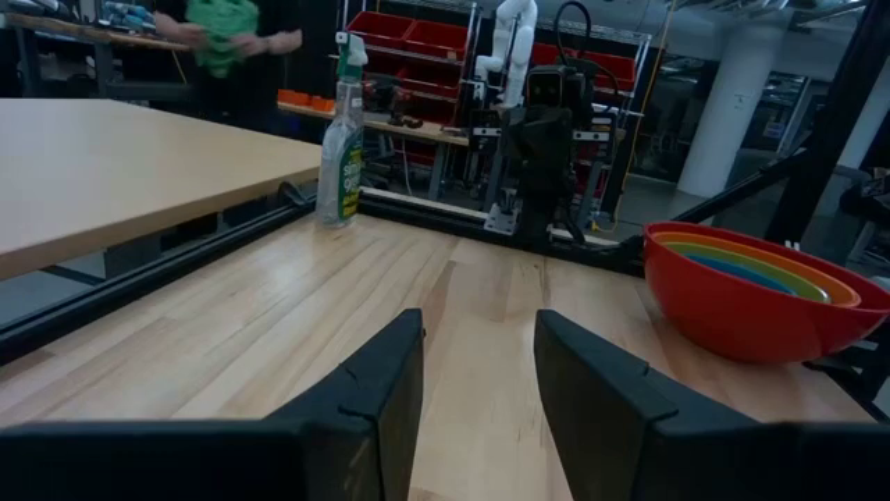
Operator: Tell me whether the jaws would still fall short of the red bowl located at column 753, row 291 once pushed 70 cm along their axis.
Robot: no
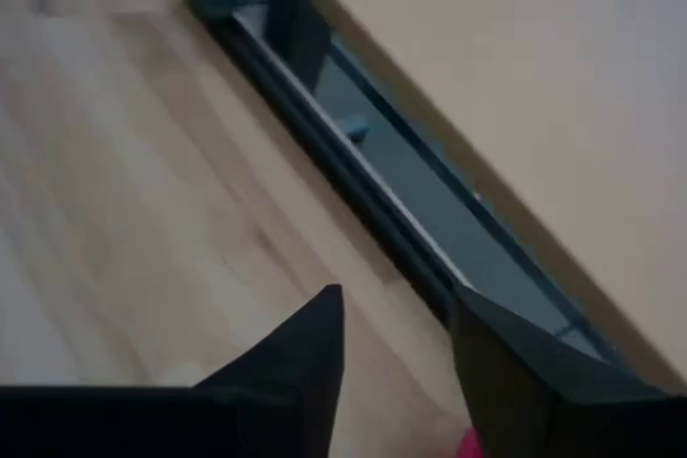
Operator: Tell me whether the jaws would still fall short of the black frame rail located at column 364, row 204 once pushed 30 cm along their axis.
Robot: no
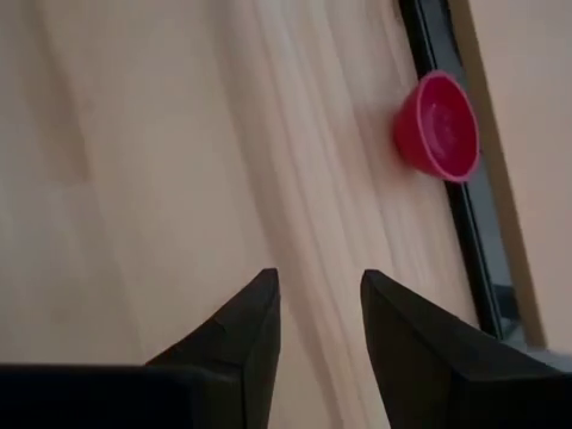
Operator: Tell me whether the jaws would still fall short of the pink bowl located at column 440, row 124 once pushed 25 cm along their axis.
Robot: yes
